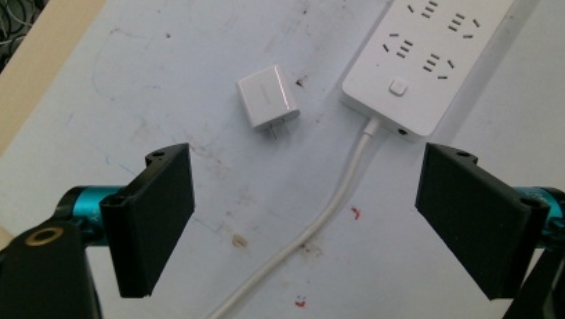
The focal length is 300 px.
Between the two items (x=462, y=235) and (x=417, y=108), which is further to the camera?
(x=417, y=108)

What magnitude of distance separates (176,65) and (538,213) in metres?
0.319

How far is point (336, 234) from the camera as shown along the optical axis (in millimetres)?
275

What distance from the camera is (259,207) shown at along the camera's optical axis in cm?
28.6

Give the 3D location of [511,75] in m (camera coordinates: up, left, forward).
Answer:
(0.077, -0.210, 0.275)

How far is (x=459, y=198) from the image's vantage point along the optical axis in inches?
3.48

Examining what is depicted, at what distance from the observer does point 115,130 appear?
1.026 feet

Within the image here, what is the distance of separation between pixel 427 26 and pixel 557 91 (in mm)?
132

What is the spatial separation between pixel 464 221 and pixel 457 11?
0.248 metres

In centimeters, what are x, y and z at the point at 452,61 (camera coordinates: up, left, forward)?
(8.3, -14.4, 25.4)

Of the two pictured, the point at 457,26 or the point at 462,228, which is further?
the point at 457,26

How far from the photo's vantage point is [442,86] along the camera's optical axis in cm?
25.2

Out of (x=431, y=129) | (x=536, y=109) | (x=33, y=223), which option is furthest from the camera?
(x=33, y=223)

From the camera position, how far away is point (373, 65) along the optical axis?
0.261 m

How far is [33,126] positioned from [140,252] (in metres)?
0.353

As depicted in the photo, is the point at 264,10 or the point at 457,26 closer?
the point at 457,26

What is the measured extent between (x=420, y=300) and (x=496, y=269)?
0.219m

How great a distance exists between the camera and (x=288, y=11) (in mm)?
307

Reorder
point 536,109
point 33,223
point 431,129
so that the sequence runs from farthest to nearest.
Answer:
point 33,223, point 536,109, point 431,129

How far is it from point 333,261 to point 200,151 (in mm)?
165

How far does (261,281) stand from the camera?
27.8 centimetres

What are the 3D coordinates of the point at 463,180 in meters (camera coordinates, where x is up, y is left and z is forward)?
(-0.006, -0.052, 0.086)

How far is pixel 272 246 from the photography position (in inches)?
11.05
